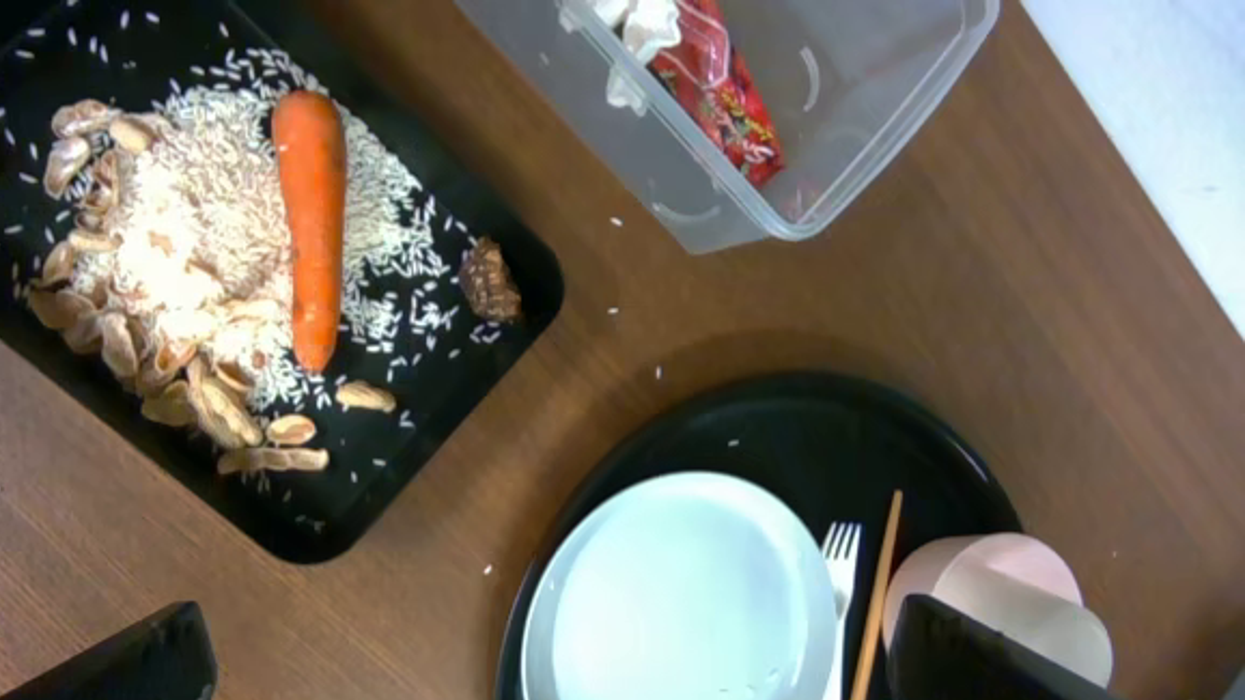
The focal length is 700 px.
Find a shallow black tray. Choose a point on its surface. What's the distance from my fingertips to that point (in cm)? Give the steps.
Where the fingertips would meet: at (552, 636), depth ≈ 9.5 cm
Shallow black tray: at (511, 281), depth ≈ 34.9 cm
Forward = object depth − fingertip depth = 34.9 − 9.5 = 25.4 cm
Right of the fingertips ≈ -2.3 cm
Down from the fingertips ≈ -8.7 cm
Distance = √(forward² + right² + down²) = √(25.4² + (-2.3)² + (-8.7)²) = 26.9 cm
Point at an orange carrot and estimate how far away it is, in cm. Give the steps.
Location: (306, 216)
Edge pixels: (304, 90), (330, 358)
Size in pixels = √((330 − 304)² + (358 − 90)²) = 269 px
Real size ≈ 12.2 cm
Distance from the camera = focal length × real size ÷ size in pixels = 700 × 12.2 ÷ 269 = 31.7 cm
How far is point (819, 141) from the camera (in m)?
0.40
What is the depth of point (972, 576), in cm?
40.5
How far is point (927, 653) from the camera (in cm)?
8.7
